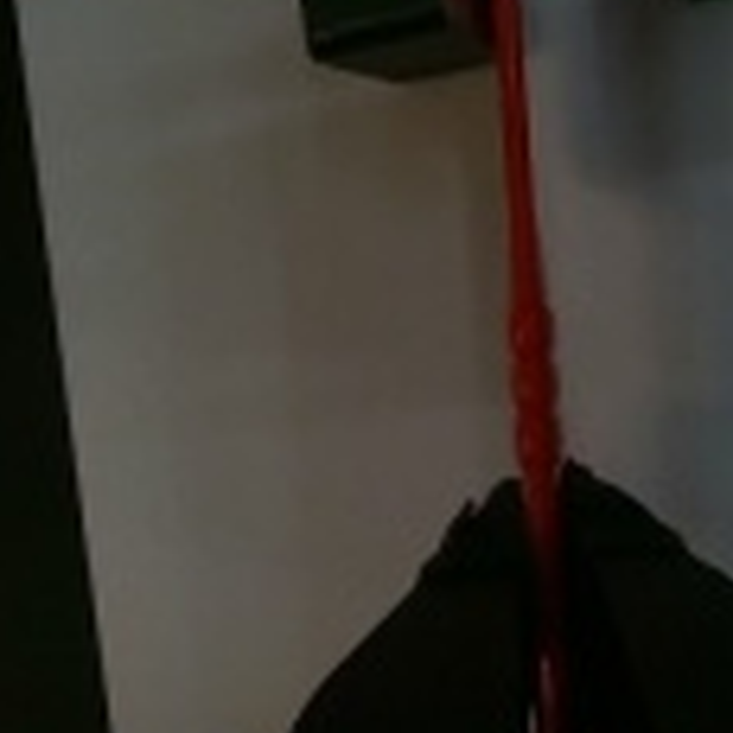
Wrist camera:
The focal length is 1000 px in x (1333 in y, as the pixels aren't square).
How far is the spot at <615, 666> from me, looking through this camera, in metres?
0.092 metres.

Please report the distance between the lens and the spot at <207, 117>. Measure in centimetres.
19.8 centimetres.

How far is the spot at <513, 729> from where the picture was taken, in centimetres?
8.2 centimetres.

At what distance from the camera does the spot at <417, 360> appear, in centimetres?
18.5 centimetres.

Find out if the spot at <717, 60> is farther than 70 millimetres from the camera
Yes.

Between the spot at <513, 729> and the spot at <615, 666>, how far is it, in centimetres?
1.5 centimetres.

